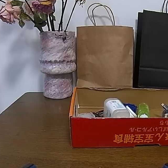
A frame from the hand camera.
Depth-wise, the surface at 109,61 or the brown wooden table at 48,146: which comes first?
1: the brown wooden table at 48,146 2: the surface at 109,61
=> 1
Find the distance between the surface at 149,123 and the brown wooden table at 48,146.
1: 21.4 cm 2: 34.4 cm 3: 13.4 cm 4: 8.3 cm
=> 1
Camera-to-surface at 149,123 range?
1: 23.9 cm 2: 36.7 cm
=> 2
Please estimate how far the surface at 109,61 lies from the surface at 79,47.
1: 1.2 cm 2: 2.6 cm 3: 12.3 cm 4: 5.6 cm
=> 3
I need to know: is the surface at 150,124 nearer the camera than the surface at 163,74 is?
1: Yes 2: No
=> 1
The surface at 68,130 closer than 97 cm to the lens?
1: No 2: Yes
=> 2
